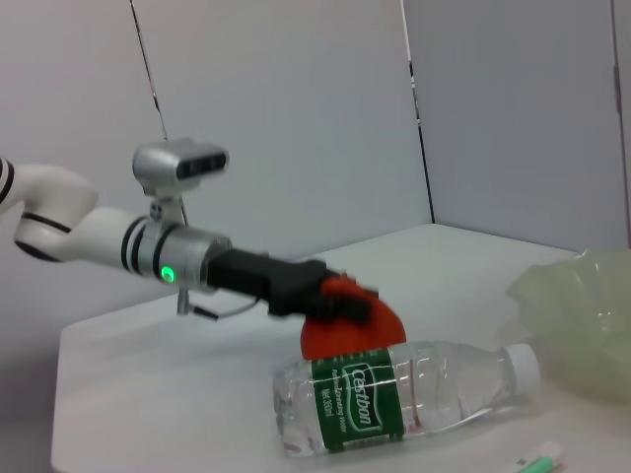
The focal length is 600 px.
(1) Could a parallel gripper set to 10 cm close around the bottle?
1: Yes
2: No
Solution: 1
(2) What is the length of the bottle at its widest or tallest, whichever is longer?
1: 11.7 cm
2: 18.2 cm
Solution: 2
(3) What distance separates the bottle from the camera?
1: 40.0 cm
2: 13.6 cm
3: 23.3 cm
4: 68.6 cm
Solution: 1
